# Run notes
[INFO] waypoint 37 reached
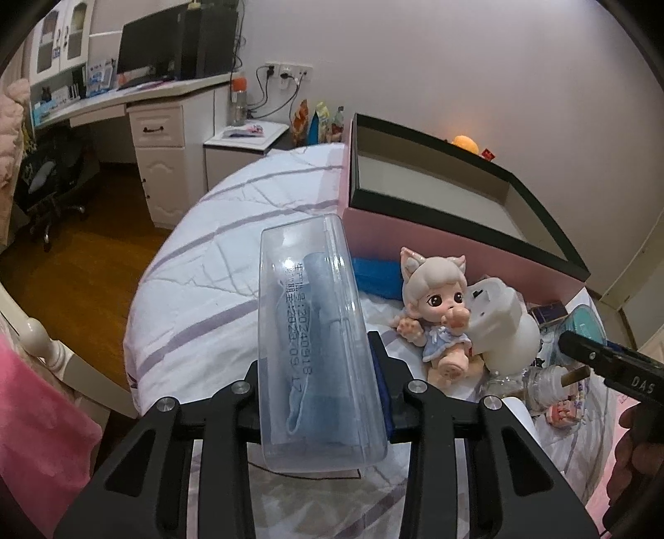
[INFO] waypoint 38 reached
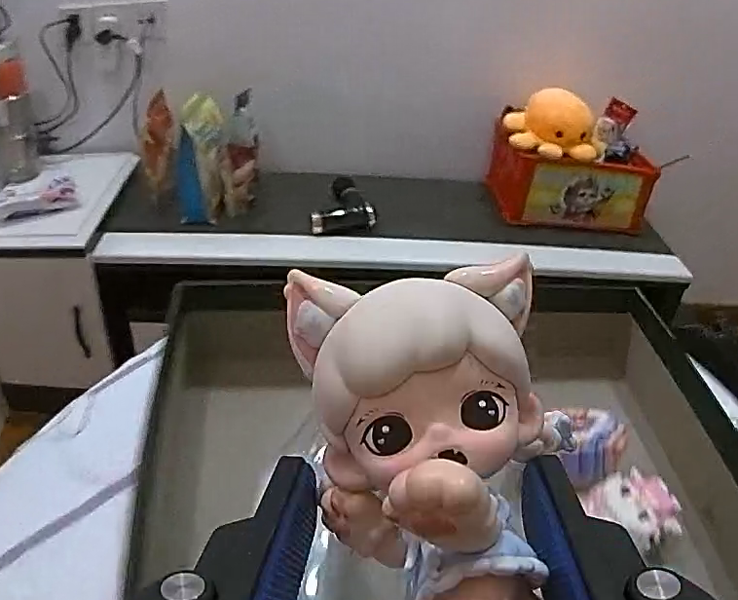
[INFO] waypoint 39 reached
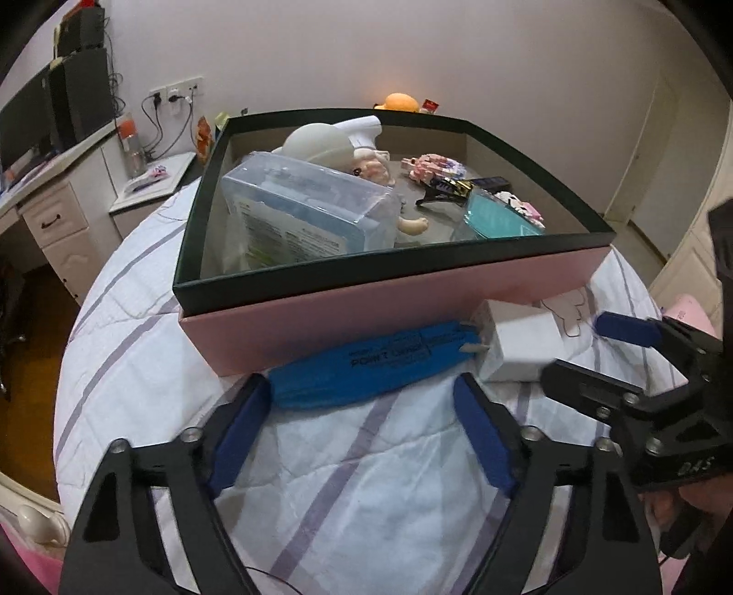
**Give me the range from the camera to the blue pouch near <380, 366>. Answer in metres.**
roughly 0.118m

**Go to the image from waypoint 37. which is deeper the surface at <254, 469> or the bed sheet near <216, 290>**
the bed sheet near <216, 290>

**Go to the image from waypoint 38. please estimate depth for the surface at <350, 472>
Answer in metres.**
roughly 0.099m

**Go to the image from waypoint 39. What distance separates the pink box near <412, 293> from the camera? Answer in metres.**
roughly 0.109m

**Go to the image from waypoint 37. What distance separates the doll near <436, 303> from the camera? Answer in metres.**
roughly 0.130m

